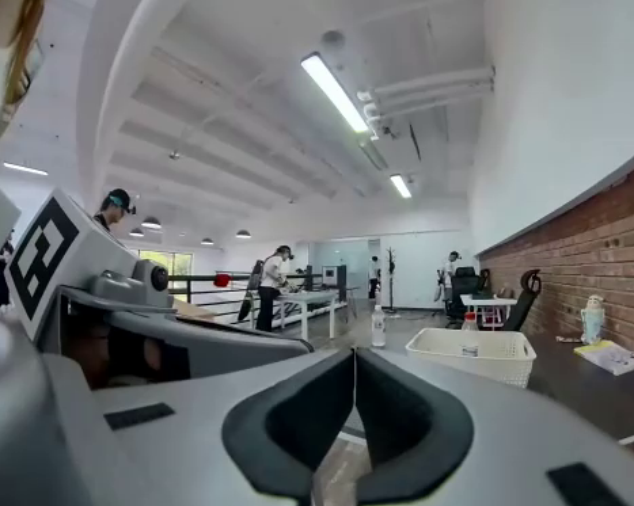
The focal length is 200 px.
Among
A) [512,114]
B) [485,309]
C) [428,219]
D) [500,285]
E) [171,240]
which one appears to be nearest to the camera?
[512,114]

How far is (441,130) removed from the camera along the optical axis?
2443 mm

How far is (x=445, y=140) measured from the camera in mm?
2614

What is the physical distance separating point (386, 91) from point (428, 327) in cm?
387.0

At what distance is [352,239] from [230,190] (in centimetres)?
390.6

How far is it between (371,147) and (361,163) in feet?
6.052

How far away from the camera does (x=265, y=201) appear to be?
6.437 m

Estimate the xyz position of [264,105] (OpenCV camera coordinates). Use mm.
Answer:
(-859, -2172, 2672)

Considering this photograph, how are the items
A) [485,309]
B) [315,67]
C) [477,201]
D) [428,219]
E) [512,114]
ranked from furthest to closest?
[428,219]
[477,201]
[485,309]
[315,67]
[512,114]

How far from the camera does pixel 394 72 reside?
1706 millimetres

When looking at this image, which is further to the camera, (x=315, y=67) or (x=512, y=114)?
(x=315, y=67)

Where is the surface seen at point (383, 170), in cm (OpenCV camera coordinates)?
(111.7, -144.3, 325.2)

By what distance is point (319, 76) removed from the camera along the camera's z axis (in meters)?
1.591

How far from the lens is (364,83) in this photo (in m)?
1.937

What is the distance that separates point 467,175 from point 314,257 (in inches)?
187.33

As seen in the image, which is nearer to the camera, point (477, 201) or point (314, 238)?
point (477, 201)

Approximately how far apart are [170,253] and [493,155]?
25.181 ft

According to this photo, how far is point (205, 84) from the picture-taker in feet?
6.973

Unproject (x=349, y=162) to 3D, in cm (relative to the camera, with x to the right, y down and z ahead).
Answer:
(69.0, -205.6, 433.7)

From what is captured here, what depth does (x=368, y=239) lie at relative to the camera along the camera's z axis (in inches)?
226.57

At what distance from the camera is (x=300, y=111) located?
9.197ft

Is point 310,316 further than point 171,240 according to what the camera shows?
No

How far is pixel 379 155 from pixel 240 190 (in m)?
4.582
